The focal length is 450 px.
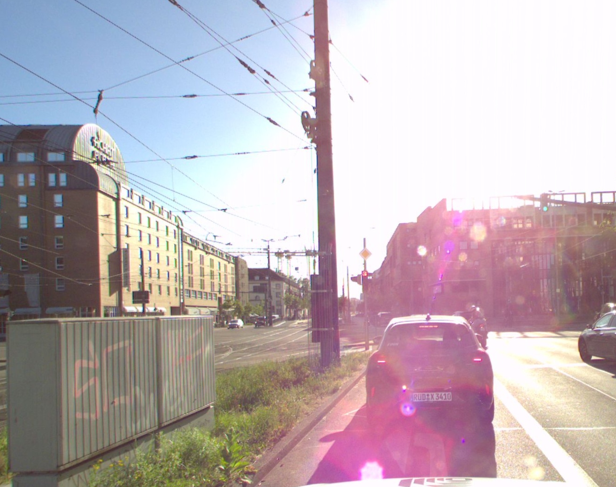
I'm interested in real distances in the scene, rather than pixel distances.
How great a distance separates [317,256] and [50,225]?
68290mm

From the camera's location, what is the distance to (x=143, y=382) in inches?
180

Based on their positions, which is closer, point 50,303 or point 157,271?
point 50,303

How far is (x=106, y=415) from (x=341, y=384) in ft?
16.8

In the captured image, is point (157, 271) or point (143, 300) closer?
point (143, 300)

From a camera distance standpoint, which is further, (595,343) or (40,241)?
(40,241)

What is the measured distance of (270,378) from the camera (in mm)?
10676

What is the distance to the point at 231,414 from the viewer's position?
21.0 feet

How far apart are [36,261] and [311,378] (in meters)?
70.9

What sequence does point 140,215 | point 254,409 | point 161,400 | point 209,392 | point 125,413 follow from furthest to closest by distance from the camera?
point 140,215
point 254,409
point 209,392
point 161,400
point 125,413

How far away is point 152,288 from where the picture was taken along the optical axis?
85.9m

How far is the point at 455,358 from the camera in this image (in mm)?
5141

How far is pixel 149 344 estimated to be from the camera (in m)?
4.74

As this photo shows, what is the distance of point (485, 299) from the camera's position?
6907 centimetres

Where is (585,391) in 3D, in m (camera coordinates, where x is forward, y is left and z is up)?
(6.92, -4.92, -2.57)

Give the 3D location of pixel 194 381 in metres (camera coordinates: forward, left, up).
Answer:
(5.46, 1.21, -1.55)

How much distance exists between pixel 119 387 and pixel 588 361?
11.5 meters

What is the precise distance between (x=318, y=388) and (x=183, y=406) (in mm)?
3752

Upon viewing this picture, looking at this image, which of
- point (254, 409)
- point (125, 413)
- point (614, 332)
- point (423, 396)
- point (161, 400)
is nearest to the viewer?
point (125, 413)

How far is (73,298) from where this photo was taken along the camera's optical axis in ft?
229

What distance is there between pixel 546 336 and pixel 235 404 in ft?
66.6

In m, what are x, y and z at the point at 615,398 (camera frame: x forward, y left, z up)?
(6.30, -5.08, -2.50)

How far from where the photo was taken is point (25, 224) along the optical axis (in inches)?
2839
